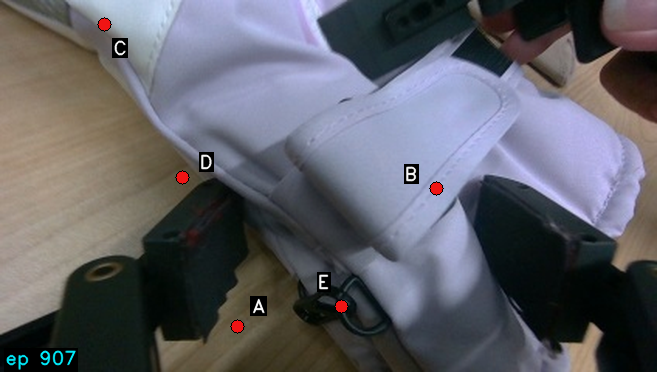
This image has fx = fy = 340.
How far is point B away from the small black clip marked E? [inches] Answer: 1.3 inches
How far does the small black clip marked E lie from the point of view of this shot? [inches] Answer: 3.0 inches
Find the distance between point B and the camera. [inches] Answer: 2.7 inches
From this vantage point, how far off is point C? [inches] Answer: 3.7 inches
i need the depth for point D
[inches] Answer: 4.3 inches
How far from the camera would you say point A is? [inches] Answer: 3.8 inches
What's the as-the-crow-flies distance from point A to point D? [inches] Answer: 2.0 inches
